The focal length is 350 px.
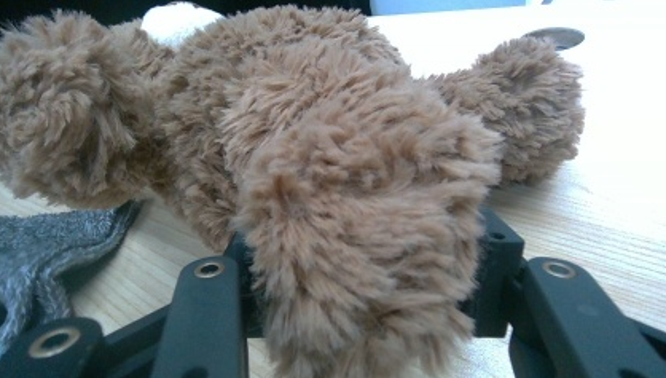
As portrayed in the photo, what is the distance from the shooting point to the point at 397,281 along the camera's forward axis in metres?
0.068

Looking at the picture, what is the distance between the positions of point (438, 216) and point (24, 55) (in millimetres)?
159

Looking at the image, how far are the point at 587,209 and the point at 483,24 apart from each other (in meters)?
0.251

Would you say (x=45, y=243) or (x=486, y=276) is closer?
(x=486, y=276)

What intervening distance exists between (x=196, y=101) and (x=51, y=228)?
207mm

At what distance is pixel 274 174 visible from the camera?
0.238ft

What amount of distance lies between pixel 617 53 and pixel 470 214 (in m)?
0.271

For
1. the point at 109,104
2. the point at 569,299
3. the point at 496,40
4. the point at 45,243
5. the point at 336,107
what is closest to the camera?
the point at 569,299

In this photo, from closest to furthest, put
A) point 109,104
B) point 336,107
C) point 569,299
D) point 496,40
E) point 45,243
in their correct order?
1. point 569,299
2. point 336,107
3. point 109,104
4. point 45,243
5. point 496,40

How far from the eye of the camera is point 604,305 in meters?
0.059

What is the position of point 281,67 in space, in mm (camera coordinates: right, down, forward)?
(-16, -38, 108)

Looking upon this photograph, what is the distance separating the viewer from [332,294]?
0.065 meters

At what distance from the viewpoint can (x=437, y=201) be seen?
7.1 centimetres

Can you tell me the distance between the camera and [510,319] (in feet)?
0.246

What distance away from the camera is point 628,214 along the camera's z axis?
0.158m

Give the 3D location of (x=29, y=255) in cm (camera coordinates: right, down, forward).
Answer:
(-20.0, 4.4, 22.7)

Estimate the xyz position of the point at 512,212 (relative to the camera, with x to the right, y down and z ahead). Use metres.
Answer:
(0.091, 0.012, 0.175)

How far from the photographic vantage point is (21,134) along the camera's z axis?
0.123 m

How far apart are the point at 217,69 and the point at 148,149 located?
5.5cm

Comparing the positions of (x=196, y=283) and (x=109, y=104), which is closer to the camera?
(x=196, y=283)

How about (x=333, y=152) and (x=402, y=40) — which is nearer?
(x=333, y=152)

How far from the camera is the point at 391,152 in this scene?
74mm

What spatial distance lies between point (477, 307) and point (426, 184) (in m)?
0.030
